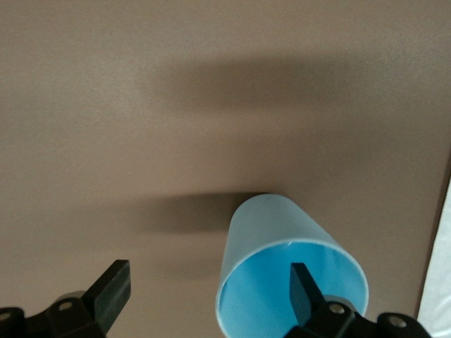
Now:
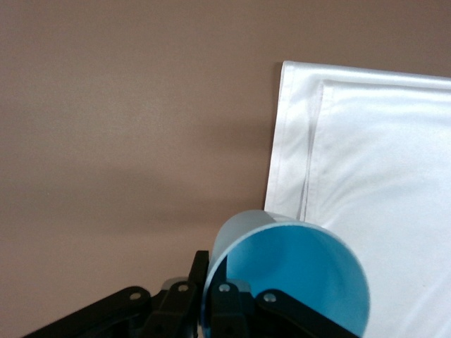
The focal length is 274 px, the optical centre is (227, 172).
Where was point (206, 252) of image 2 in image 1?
on the gripper
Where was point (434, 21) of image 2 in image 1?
out of view
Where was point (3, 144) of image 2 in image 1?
[54, 106]
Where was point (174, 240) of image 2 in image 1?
[319, 214]
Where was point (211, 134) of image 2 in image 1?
[376, 39]
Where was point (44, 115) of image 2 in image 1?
[105, 49]
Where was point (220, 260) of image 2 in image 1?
on the gripper
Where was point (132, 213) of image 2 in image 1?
[256, 183]
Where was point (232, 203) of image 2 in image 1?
[406, 148]
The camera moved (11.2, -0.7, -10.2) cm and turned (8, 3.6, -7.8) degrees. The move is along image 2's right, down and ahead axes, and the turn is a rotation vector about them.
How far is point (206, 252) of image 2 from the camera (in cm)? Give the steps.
In image 1: it moves with the camera, so can't triangulate
Depth by eye ≈ 15.9 cm
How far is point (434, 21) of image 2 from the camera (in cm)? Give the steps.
In image 1: out of view, so can't triangulate
Depth by eye ≈ 28.7 cm
